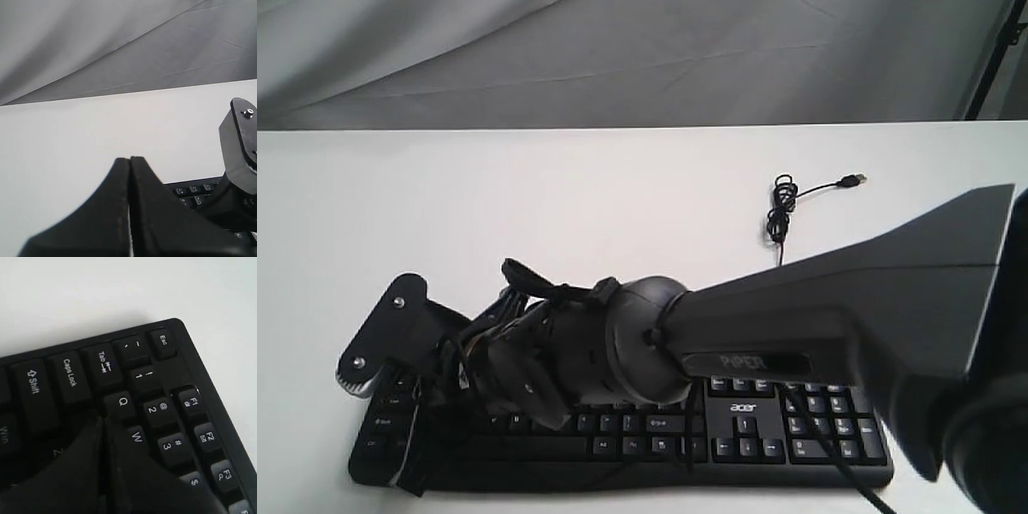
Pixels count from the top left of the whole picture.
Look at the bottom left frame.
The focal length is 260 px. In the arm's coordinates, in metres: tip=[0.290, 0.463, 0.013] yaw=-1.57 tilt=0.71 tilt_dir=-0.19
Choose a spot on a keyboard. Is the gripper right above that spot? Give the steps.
Keyboard: pixel (62, 377)
Where the gripper would land: (94, 451)
Gap right in the picture ≈ -0.020 m
Gap up in the picture ≈ 0.035 m
Picture right, in the arm's axes = (cos(yaw), sin(yaw)) = (cos(-1.57), sin(-1.57)) = (0.001, -1.000)
Picture up, in the arm's axes = (-sin(yaw), cos(yaw)) = (1.000, 0.001)
Move = gap right × picture right + gap up × picture up = -0.020 × (0.001, -1.000) + 0.035 × (1.000, 0.001) = (0.035, 0.020) m
Target = tip + move = (0.290, 0.463) + (0.035, 0.020) = (0.325, 0.483) m
Length of the move = √(0.035² + 0.020²) = 0.040 m
Lined up (within 0.02 m)? 0.040 ≥ 0.02, so no
